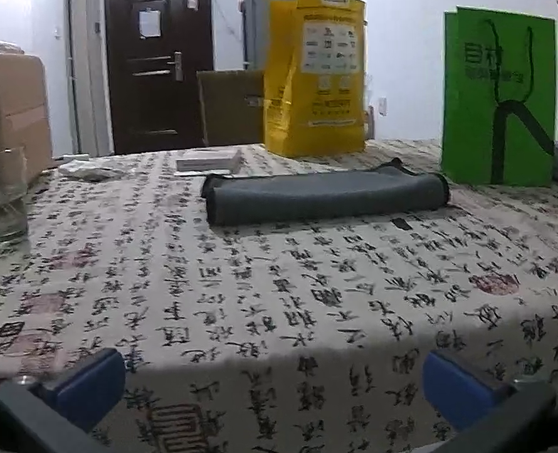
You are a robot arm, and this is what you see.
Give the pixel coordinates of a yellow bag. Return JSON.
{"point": [316, 72]}
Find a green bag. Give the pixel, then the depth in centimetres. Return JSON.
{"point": [498, 95], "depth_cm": 62.9}
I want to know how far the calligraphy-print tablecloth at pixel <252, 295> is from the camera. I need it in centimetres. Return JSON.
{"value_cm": 35.9}
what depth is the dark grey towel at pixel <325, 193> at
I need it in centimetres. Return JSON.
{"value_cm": 53.1}
